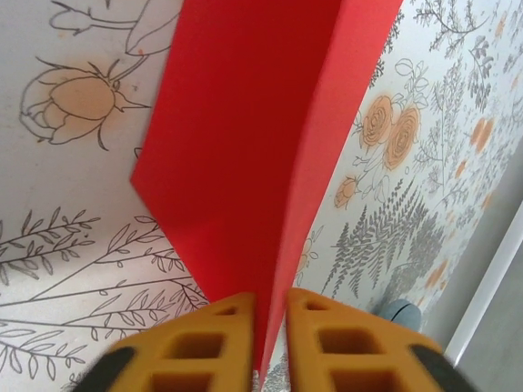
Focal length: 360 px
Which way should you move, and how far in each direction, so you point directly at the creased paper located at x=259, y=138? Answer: Left: 0.3 cm, up: 4.6 cm
